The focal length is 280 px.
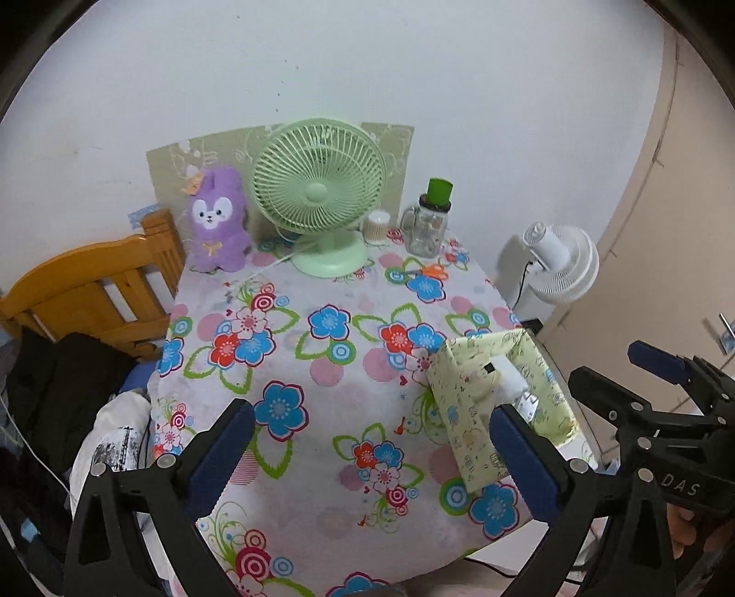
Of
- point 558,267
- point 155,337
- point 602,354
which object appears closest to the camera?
point 155,337

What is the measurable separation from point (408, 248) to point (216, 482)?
2.095ft

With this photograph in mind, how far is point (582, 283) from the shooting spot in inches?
26.61

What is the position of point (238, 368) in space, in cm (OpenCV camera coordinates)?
(-21.3, 7.7, 41.8)

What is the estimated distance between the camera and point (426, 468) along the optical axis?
348 millimetres

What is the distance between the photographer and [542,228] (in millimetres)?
702

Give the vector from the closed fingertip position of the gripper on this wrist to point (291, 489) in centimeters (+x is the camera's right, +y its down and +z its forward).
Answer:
(-10.2, 18.5, 18.0)

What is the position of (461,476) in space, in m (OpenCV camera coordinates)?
(0.129, 0.220, 0.341)

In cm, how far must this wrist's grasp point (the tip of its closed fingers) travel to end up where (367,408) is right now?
28.7

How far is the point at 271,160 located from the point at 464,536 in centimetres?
59.2

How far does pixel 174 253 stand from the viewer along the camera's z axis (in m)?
0.53

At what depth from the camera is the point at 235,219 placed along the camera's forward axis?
1.645ft

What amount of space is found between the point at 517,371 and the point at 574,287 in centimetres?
52.1

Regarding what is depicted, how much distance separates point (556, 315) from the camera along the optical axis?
1.33m

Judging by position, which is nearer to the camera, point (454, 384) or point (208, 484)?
point (208, 484)

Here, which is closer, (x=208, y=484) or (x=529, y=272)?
(x=208, y=484)

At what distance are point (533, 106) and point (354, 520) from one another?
97.8 centimetres

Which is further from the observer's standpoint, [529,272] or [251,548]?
[529,272]

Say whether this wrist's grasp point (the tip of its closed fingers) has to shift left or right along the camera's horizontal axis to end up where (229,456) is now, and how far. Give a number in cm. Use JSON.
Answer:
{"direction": "left", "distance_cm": 5.4}

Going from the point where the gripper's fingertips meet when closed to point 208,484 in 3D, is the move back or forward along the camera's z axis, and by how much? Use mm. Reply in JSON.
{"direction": "back", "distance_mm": 59}

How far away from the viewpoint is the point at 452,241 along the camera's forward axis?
0.72 meters

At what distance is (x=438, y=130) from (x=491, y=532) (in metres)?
0.79

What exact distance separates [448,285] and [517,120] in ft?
1.69

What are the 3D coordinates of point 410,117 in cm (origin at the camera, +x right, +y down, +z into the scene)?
(9.0, -45.3, 50.6)

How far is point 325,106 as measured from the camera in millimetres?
446

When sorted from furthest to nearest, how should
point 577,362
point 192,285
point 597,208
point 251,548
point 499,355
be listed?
point 577,362 → point 597,208 → point 192,285 → point 499,355 → point 251,548

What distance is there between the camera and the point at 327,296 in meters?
0.54
